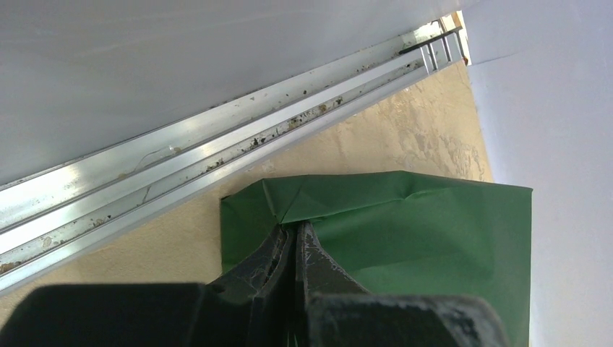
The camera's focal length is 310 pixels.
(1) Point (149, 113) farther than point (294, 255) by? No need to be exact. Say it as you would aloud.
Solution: One hundred twelve millimetres
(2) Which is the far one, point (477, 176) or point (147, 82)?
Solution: Point (477, 176)
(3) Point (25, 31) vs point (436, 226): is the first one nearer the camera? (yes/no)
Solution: Yes
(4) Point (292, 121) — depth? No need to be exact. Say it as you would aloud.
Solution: Two hundred fifty-three millimetres
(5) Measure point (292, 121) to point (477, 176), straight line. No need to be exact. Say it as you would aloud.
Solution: Two hundred thirty-nine millimetres
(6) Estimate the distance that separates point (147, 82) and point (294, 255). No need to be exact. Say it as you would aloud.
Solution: One hundred fifty-seven millimetres
